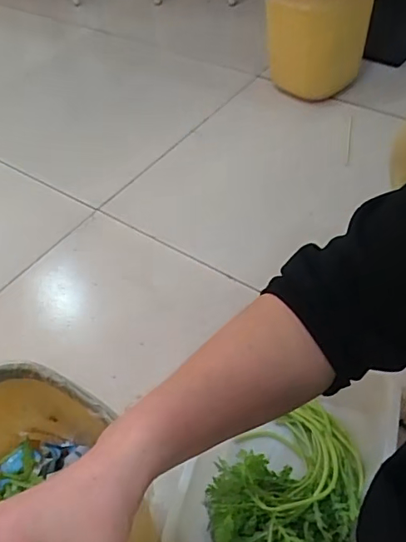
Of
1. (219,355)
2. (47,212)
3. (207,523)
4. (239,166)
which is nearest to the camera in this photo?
(219,355)

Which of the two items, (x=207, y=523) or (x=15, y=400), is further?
(x=207, y=523)

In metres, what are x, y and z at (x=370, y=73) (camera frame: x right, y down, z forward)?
(0.393, -0.457, 1.259)

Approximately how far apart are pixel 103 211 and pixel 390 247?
830 mm

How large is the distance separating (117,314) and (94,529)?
2.179ft

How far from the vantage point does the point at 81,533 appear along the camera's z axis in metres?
0.244

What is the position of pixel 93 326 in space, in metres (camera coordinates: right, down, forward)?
(-0.190, 0.097, 0.891)

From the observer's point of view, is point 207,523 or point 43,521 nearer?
point 43,521

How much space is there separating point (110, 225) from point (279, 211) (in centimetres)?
34.8

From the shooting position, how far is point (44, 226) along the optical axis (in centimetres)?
171.0

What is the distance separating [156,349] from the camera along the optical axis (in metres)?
0.861

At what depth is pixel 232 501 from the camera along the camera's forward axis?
2.003 ft

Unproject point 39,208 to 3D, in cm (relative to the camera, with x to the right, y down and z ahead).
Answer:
(-51.2, -19.2, 165.3)

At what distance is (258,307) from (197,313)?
55.0 centimetres

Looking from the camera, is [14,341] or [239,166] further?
[239,166]

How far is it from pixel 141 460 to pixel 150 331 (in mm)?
612

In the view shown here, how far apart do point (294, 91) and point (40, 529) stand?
3.680 feet

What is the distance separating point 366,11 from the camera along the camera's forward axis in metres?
1.130

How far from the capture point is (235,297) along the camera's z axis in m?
0.914

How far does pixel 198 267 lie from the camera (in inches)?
38.65

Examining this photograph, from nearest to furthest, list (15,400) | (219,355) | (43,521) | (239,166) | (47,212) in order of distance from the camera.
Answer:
(43,521), (219,355), (15,400), (239,166), (47,212)

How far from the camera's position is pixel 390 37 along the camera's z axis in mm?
1305

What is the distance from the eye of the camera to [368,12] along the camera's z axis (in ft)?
3.719
